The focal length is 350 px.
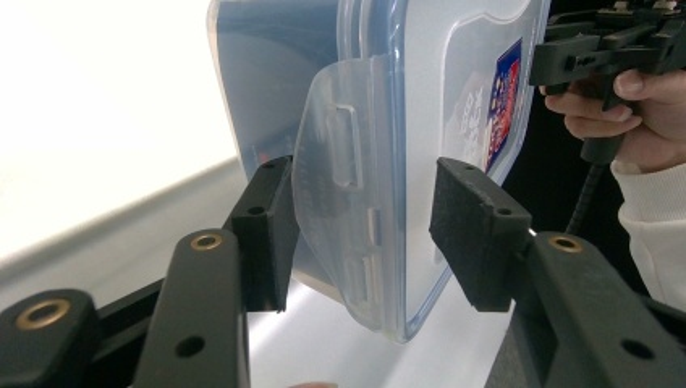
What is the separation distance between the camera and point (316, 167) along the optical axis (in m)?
0.120

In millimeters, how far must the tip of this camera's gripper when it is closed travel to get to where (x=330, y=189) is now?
17

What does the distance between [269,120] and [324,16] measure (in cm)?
4.9

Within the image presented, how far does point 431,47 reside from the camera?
0.352ft

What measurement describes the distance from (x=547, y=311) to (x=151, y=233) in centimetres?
34.2

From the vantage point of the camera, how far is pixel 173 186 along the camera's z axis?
1.195ft

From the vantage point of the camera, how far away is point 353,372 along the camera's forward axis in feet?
1.106

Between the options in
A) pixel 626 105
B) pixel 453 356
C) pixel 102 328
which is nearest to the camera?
pixel 102 328

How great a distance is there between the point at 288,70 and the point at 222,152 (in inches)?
12.81

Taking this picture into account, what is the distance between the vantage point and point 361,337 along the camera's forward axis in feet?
1.187

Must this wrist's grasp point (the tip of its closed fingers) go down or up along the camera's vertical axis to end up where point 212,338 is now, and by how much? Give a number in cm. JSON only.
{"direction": "down", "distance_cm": 2.6}

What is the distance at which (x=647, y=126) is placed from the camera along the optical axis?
0.277 m

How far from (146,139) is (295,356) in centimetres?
27.9

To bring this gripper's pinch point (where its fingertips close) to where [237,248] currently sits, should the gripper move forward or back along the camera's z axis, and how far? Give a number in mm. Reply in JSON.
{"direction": "back", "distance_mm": 33}

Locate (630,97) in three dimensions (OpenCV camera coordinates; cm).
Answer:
(18.2, -6.1, 22.1)

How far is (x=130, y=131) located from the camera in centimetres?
38.1

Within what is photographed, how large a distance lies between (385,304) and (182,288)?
0.307ft

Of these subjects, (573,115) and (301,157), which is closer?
(301,157)

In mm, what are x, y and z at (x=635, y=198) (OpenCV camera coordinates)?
(265, 3, 317)

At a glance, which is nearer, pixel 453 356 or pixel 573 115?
pixel 573 115

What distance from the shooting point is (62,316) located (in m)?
0.058

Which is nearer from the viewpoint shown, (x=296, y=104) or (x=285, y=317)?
(x=296, y=104)

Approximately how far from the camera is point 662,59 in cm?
20.2

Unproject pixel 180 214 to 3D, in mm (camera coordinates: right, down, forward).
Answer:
(-162, 20, 349)

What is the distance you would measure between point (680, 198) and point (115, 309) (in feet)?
1.293

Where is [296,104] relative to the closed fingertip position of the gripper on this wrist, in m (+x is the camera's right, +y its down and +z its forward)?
(-0.020, -0.026, 0.012)

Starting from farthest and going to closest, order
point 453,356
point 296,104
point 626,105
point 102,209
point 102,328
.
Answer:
1. point 453,356
2. point 102,209
3. point 626,105
4. point 296,104
5. point 102,328
